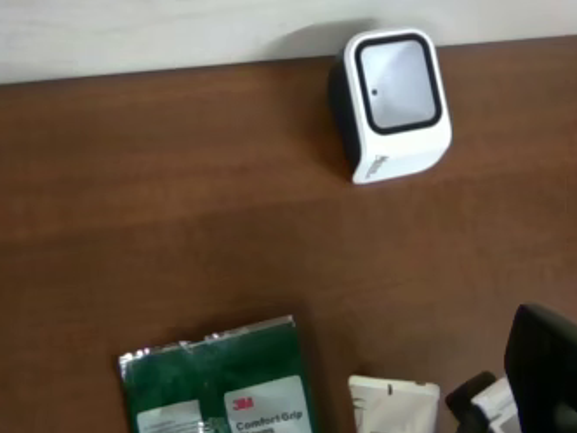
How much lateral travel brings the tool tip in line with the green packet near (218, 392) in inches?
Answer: left by 0.5 inches
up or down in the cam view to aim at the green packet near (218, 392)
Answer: down
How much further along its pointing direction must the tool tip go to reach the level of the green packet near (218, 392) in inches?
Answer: 9.3 inches
